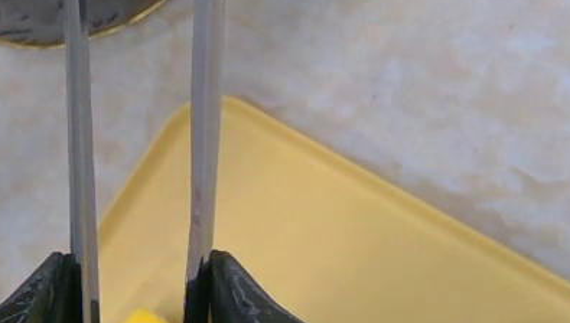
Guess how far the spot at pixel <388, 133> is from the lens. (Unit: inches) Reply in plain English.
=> The spot at pixel <388, 133> is at a depth of 14.3 in.
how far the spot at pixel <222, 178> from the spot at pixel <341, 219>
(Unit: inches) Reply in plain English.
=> The spot at pixel <341, 219> lies at a distance from the spot at pixel <222, 178> of about 2.8 in.
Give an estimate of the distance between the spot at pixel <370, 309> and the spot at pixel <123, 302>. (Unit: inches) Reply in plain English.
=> distance from the spot at pixel <370, 309> to the spot at pixel <123, 302> is roughly 5.4 in
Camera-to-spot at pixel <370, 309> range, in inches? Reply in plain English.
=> The spot at pixel <370, 309> sits 13.2 in from the camera.
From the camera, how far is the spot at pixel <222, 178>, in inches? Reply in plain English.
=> The depth of the spot at pixel <222, 178> is 14.3 in.
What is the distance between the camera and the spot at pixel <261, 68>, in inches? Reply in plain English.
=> The z-distance from the camera to the spot at pixel <261, 68> is 15.0 in.
